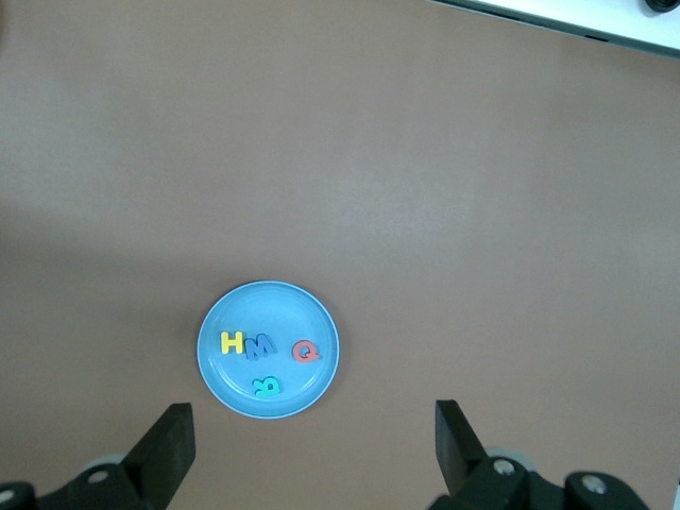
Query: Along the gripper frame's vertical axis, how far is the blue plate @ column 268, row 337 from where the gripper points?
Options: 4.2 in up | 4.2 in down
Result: 4.2 in down
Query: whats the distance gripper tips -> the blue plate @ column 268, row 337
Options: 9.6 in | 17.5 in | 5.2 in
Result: 17.5 in
